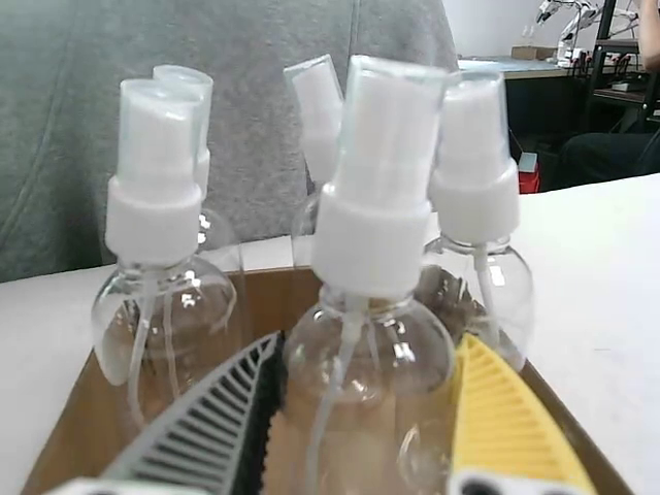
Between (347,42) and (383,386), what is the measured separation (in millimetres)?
321

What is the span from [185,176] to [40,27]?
26.1 centimetres

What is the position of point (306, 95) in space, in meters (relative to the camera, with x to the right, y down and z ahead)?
(-0.009, -0.058, 0.179)

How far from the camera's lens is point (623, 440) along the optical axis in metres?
0.191

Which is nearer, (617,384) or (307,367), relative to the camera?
(307,367)

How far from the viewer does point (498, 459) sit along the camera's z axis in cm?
8.1

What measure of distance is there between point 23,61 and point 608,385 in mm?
396

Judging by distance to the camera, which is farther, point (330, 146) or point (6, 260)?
point (6, 260)

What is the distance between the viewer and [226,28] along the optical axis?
1.079ft

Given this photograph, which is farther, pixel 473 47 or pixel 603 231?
pixel 473 47

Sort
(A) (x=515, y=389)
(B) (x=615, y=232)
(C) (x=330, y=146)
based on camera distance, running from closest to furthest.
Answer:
1. (A) (x=515, y=389)
2. (C) (x=330, y=146)
3. (B) (x=615, y=232)

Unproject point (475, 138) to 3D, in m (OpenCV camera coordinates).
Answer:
(0.040, -0.029, 0.129)

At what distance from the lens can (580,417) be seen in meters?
0.203

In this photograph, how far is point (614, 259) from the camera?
316 millimetres

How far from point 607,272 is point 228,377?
11.16 inches

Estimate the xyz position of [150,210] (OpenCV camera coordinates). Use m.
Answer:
(-0.049, -0.009, 0.127)

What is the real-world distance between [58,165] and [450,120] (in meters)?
0.330

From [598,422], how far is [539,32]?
2674 mm

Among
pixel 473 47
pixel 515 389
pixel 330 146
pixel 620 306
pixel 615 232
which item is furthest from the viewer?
pixel 473 47

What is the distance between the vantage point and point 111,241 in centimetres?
13.1

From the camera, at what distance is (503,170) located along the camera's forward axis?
0.439 ft

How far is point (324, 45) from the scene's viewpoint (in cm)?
35.5

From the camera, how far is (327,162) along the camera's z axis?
7.56 inches
